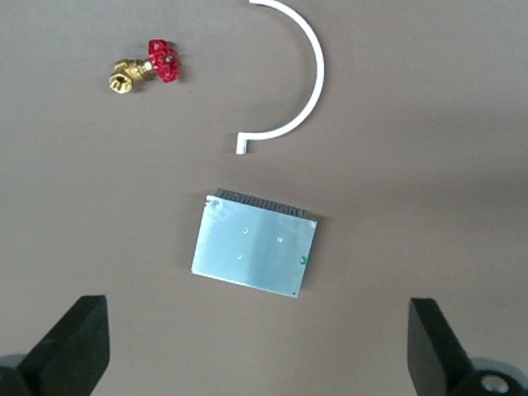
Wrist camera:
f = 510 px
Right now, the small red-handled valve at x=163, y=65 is 44.3 cm from the gripper tips.
